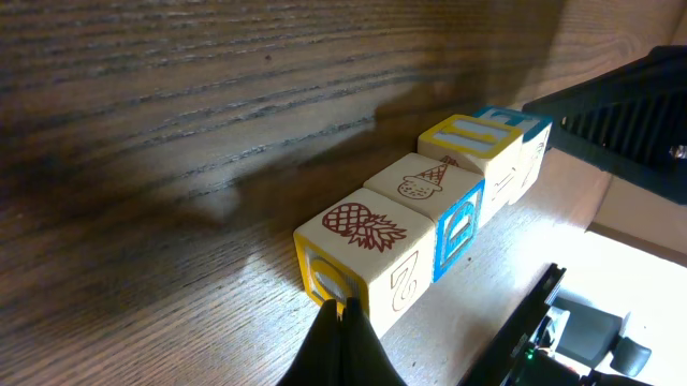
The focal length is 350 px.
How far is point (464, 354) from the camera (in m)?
0.324
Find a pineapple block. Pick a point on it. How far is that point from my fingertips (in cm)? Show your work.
Where the fingertips would meet: at (341, 316), depth ≈ 9.5 cm
Pineapple block: at (366, 241), depth ≈ 9.7 cm
Ahead = object depth − fingertip depth = 9.7 − 9.5 = 0.2 cm
Right of the fingertips ≈ 0.7 cm
Down from the fingertips ≈ -2.0 cm
Distance = √(ahead² + right² + down²) = √(0.2² + 0.7² + (-2.0)²) = 2.1 cm
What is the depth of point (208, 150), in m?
0.077
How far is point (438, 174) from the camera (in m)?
0.121
